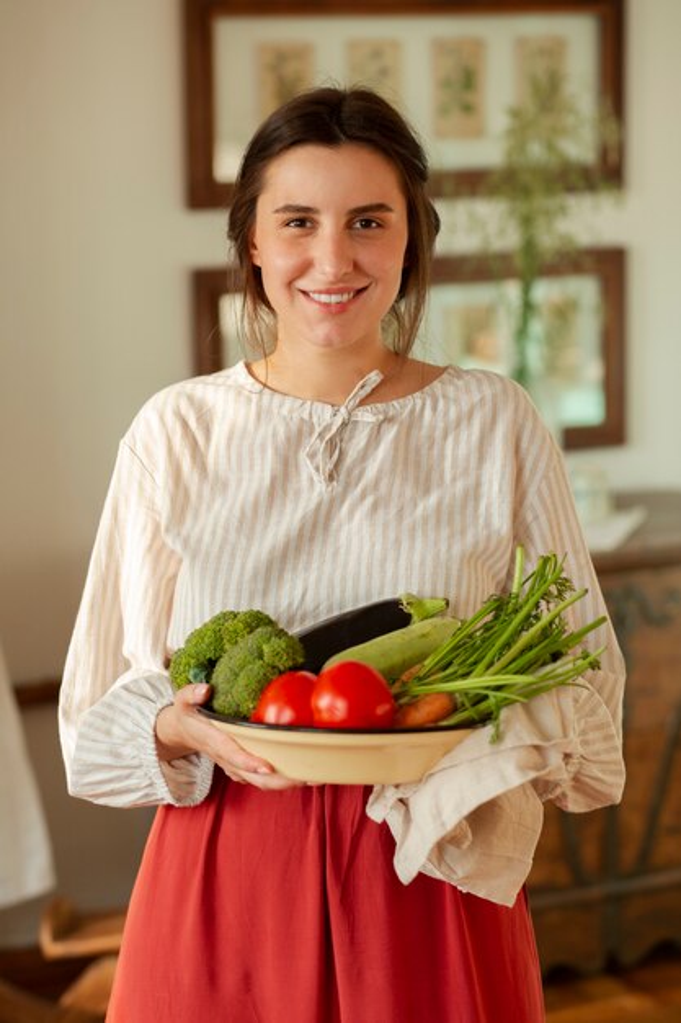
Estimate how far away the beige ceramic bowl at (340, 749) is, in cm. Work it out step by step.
Endpoints: (212, 721), (470, 734)
Real span ~ 22.3 cm
Span in the image = sqrt((470 - 212)**2 + (734 - 721)**2) = 258 px
Focal length ~ 1620 px
Depth = focal length * real span / span in the image = 1620 * 22.3 / 258 = 140.0 cm
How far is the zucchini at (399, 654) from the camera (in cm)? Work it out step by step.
Endpoints: (322, 669), (451, 618)
Real span ~ 12.9 cm
Span in the image = sqrt((451 - 322)**2 + (669 - 618)**2) = 139 px
Depth = focal length * real span / span in the image = 1620 * 12.9 / 139 = 150.3 cm
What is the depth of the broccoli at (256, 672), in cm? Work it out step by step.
Endpoints: (288, 633), (213, 711)
Real span ~ 9.8 cm
Span in the image = sqrt((288 - 213)**2 + (711 - 633)**2) = 108 px
Depth = focal length * real span / span in the image = 1620 * 9.8 / 108 = 147.0 cm
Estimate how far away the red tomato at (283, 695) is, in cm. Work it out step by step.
Endpoints: (251, 716), (313, 716)
Real span ~ 5.4 cm
Span in the image = 313 - 251 = 62 px
Depth = focal length * real span / span in the image = 1620 * 5.4 / 62 = 141.1 cm
